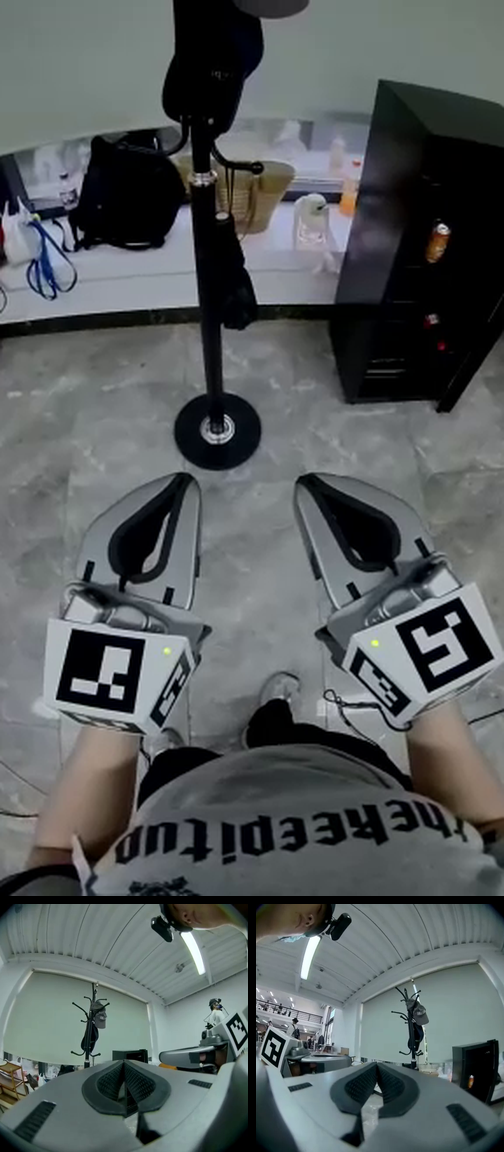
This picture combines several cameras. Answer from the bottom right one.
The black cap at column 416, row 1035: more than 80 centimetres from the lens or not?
no
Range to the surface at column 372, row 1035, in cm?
~192.7 centimetres
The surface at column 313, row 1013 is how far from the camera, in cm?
~323.5 centimetres
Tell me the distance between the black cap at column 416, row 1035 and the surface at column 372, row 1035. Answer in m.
~1.407 metres
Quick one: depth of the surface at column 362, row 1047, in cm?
~207.9 centimetres
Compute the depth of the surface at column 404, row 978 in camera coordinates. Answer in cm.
~147.3 centimetres
